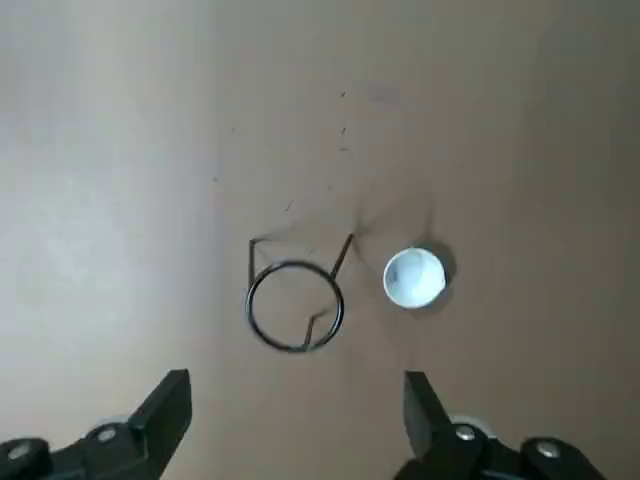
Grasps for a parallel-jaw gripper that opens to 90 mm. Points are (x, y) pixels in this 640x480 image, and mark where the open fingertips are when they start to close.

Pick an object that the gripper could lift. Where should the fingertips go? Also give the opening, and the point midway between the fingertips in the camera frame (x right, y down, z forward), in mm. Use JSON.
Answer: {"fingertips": [[378, 296], [443, 252]], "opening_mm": 88, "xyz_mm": [100, 37, 434]}

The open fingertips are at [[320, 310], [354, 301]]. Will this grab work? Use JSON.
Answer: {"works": true}

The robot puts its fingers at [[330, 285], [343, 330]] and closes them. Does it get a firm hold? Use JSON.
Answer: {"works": false, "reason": "slips"}

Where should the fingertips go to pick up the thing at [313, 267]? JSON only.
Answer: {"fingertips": [[320, 309], [353, 304]]}

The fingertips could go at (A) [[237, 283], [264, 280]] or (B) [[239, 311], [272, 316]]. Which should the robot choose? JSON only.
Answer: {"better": "B", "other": "slips"}

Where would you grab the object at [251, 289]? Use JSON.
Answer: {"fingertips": [[249, 332], [270, 318]]}

